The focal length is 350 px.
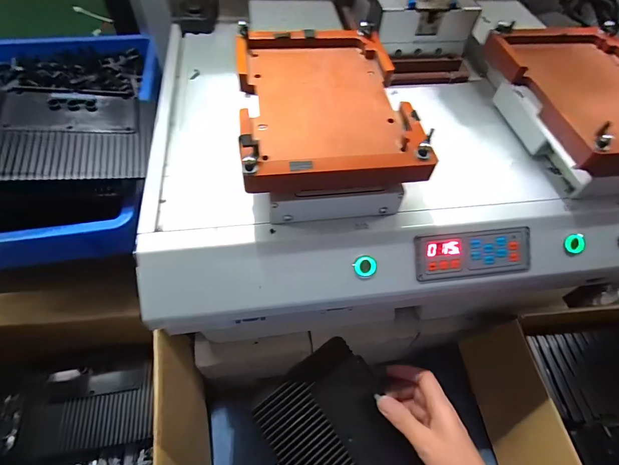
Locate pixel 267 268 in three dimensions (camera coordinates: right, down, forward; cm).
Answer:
(-3.8, 3.3, 31.8)

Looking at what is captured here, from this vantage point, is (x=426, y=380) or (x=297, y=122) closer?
(x=297, y=122)

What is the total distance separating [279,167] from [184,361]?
414 millimetres

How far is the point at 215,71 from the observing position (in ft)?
1.459

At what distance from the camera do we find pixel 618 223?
13.78 inches

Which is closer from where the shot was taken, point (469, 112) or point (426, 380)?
point (426, 380)

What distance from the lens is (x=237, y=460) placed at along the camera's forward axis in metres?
0.550

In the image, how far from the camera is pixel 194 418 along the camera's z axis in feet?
1.716

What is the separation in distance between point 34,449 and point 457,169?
68.8 cm

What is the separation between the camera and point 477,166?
39.9 cm

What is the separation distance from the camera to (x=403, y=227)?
1.058ft

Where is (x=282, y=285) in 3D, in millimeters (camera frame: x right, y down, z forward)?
(-25, 50, 324)

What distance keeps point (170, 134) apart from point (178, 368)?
334 mm

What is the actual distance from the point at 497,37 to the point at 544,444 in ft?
1.738

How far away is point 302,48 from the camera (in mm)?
387

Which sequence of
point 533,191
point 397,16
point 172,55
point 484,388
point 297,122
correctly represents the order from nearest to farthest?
point 297,122 → point 533,191 → point 397,16 → point 172,55 → point 484,388

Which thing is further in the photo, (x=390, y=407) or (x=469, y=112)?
(x=469, y=112)

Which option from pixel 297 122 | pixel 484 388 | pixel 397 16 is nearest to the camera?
pixel 297 122

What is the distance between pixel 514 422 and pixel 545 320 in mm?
171

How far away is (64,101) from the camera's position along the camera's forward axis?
0.402m

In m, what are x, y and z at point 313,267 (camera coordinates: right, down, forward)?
(0.003, 0.032, 0.318)

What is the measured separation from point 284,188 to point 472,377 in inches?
19.18

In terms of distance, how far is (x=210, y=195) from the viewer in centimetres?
35.1
